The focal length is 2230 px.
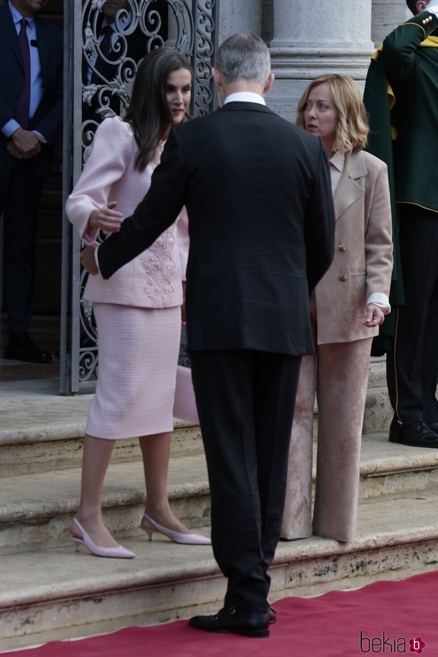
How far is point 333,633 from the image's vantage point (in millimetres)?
6930

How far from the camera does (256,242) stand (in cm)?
632

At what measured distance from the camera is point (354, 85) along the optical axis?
7.93 meters

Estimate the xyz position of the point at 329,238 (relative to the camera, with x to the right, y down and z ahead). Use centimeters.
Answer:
(33, -27, 671)

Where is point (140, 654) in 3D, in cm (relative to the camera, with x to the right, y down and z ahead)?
(-23, 93, 638)

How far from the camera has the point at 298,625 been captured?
7047mm

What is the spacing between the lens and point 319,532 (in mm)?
8258

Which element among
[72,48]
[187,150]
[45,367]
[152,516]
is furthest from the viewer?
[45,367]

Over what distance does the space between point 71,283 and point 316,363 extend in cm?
335

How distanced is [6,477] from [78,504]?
0.86 m

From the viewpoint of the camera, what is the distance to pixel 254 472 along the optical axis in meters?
6.58

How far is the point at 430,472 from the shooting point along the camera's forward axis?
33.3 ft

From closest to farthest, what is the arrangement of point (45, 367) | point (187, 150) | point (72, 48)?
1. point (187, 150)
2. point (72, 48)
3. point (45, 367)

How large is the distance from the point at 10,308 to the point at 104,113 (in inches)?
96.2

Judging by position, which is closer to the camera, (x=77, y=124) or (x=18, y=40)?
(x=77, y=124)

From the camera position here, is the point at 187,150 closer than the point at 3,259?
Yes

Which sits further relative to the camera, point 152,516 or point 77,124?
point 77,124

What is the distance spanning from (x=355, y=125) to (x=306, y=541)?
4.94 feet

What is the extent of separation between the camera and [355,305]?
7852 mm

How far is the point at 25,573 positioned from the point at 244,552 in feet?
2.93

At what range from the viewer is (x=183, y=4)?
11250 millimetres

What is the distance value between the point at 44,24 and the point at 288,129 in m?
6.51

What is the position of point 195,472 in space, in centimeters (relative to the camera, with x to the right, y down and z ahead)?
(-9, 58, 904)
